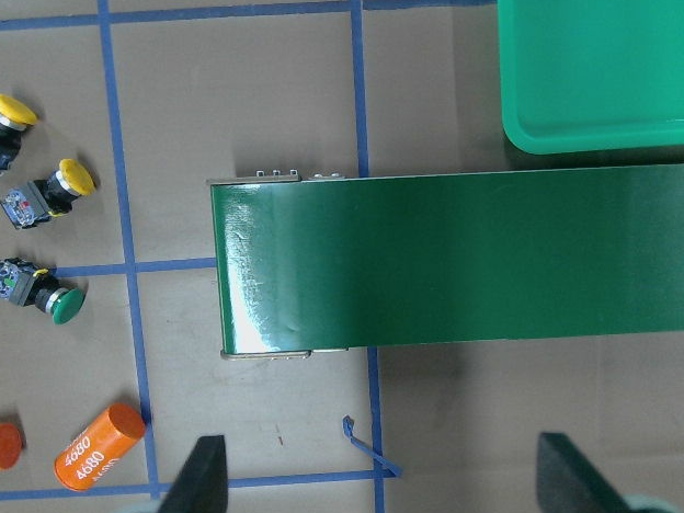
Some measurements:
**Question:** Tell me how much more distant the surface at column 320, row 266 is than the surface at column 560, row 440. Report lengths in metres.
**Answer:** 0.302 m

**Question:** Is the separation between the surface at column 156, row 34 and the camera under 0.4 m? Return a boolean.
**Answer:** false

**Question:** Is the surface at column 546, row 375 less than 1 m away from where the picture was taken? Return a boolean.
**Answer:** true

